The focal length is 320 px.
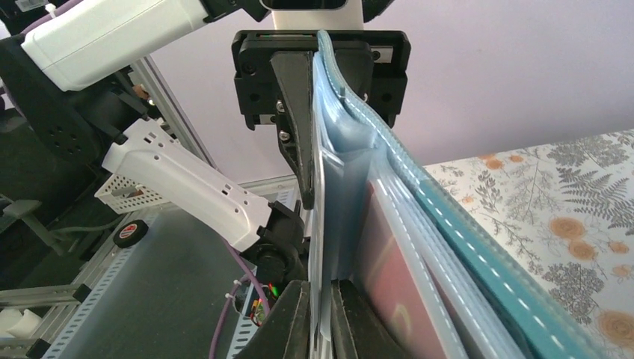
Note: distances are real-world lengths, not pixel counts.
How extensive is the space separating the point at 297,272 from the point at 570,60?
0.572 metres

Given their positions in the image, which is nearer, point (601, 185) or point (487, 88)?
point (601, 185)

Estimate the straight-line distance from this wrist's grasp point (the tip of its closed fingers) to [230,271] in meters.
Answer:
0.531

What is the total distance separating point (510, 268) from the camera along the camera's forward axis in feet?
0.176

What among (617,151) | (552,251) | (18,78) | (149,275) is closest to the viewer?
(18,78)

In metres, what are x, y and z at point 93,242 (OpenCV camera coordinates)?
(-1.189, 0.318, 1.677)

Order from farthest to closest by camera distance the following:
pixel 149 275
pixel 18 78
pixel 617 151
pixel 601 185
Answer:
pixel 149 275 → pixel 617 151 → pixel 601 185 → pixel 18 78

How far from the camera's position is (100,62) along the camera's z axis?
0.283 m

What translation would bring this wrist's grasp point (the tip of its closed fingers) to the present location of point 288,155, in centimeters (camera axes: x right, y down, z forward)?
(-1.9, -4.9, 8.9)

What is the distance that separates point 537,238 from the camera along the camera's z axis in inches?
17.87

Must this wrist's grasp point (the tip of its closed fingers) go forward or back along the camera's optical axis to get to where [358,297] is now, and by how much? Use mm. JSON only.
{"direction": "back", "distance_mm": 17}

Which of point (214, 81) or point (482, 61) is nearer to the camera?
point (482, 61)

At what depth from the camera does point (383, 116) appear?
20.0 cm

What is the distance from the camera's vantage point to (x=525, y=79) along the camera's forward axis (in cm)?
56.5

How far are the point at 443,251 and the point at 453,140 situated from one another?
0.652 metres

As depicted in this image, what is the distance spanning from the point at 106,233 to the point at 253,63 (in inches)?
70.60

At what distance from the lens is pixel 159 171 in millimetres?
361

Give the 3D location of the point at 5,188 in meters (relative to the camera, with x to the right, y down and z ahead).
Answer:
(-1.548, 0.032, 1.574)

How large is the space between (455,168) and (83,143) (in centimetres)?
58.7

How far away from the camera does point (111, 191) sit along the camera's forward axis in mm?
852

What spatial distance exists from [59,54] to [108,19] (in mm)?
64

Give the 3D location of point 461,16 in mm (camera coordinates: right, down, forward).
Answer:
(232, -269, 516)

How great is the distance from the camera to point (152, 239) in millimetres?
743

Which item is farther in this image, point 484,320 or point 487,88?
point 487,88

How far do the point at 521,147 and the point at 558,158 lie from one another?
0.091 metres

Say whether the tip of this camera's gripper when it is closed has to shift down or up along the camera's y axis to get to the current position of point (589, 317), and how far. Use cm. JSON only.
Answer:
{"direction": "down", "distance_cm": 11.9}

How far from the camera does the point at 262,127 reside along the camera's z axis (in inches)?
27.59
